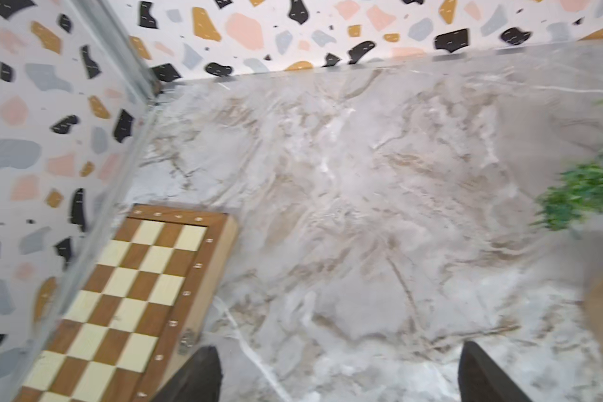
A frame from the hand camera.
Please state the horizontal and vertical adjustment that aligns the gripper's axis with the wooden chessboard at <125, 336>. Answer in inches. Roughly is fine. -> The gripper should go 7 in left and 6 in down.
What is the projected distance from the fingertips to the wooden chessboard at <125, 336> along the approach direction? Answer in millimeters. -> About 128 mm.
